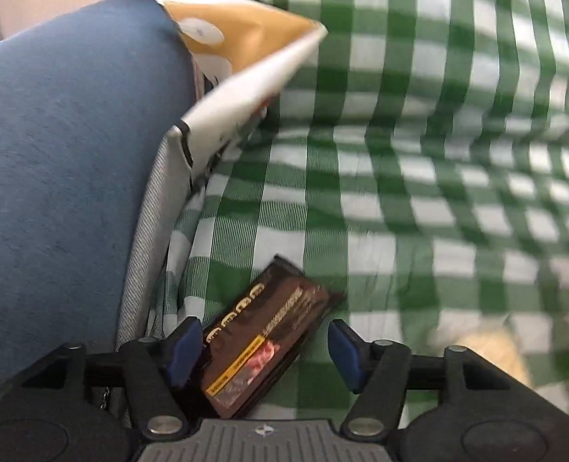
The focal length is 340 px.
The blue cushion seen at (23, 189) nearer to the lens than the green checked cloth seen at (390, 212)? Answer yes or no.
Answer: yes
How far are the green checked cloth seen at (390, 212) and the blue cushion seen at (23, 189) from each other?
Answer: roughly 24.3 cm
Camera-to-dark brown snack bar seen at (267, 337) range?
Answer: 16.4 cm.
what is distance of the surface at (213, 41) to the camera
Answer: It's 21.6 cm away.
How far back from the lens is the surface at (68, 68)?
Answer: The camera is 12.7 cm from the surface at (68, 68).
Could you estimate how far the surface at (22, 68) is from the camera?
Answer: That's 10.9 cm.
Determine the additional camera distance of the surface at (84, 2) over the surface at (425, 211).
Answer: About 16.1 cm further away.
In this picture, how far from the camera is the surface at (540, 251)?
Answer: It's 23.3 cm away.
